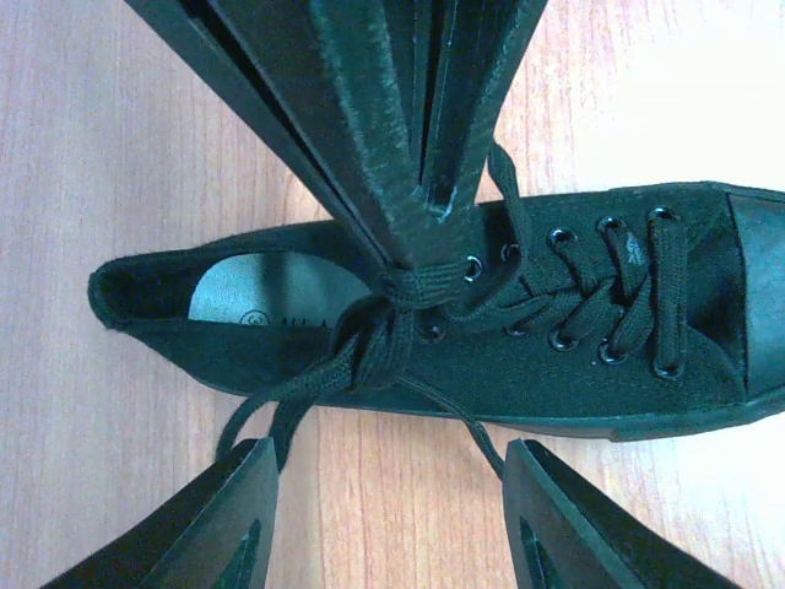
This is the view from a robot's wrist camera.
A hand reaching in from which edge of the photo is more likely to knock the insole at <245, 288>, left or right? left
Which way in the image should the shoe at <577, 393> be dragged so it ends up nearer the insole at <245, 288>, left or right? left
